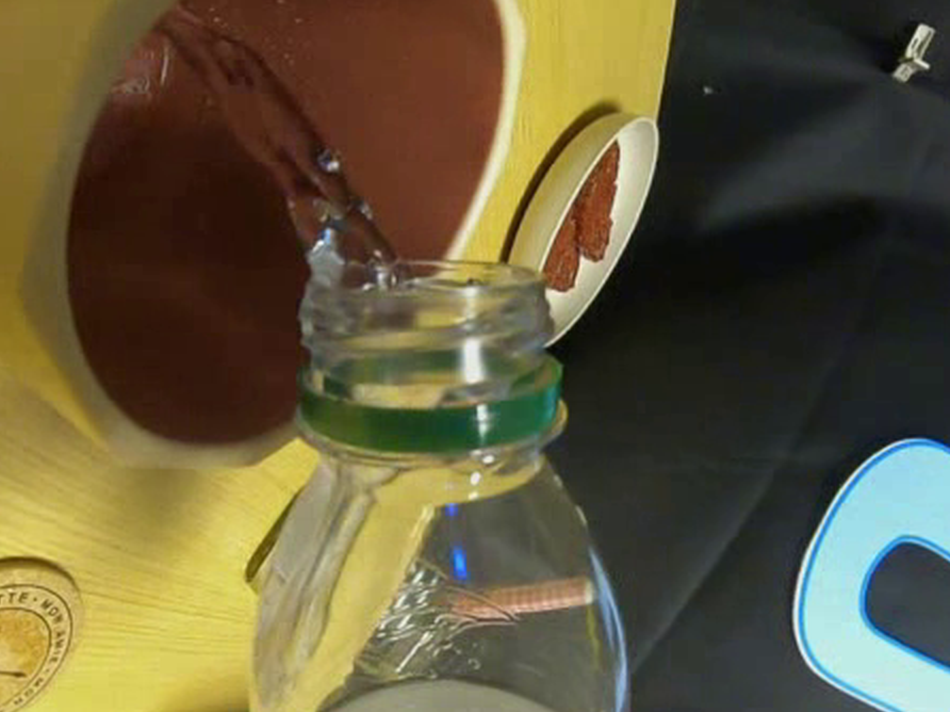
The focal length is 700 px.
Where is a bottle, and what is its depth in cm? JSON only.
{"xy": [437, 634], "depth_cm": 8.6}
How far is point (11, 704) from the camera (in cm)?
21.9
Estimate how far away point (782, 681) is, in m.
0.547
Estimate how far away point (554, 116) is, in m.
0.391
